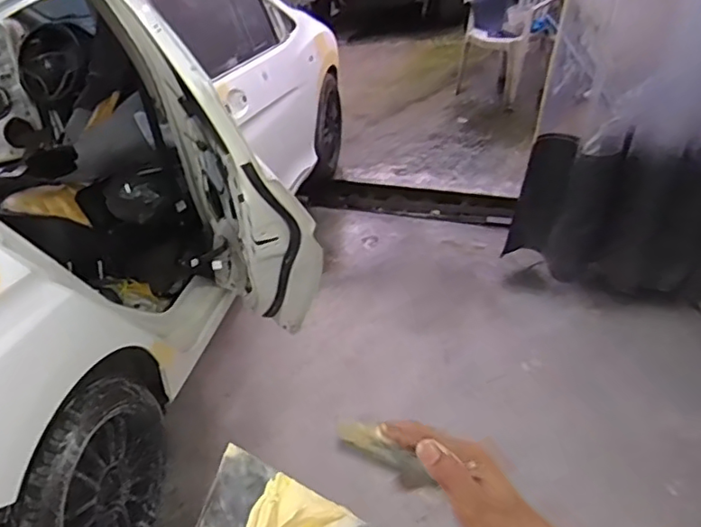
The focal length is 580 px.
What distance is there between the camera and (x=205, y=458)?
2.040 m

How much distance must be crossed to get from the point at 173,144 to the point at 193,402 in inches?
38.13

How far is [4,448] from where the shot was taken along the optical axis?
1225mm

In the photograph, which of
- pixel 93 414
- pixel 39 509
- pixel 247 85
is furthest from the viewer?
pixel 247 85

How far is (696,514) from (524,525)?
174.1 centimetres

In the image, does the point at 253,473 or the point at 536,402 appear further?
the point at 536,402

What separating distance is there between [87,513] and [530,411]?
157.6 centimetres

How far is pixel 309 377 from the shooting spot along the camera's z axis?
97.85 inches

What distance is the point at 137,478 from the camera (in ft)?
5.416

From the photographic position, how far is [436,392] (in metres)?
2.380

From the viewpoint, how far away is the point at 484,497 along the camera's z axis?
0.437 meters

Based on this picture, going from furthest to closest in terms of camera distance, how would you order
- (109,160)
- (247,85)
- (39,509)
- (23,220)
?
(247,85) → (109,160) → (23,220) → (39,509)

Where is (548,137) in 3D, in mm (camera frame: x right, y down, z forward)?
(879, -560, 2813)

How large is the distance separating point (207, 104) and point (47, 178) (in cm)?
142.2

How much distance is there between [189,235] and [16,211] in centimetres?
64.0

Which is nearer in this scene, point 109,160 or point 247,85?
point 109,160

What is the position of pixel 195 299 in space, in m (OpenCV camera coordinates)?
(-0.568, 0.131, 2.047)

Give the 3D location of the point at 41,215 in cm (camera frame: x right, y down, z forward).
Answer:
(-107.7, -16.8, 192.5)

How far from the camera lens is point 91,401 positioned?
55.19 inches

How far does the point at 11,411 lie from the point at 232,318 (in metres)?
1.089

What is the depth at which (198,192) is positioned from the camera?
2.182 m

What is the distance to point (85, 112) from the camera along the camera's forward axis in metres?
2.424

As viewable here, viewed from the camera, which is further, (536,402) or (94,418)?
(536,402)
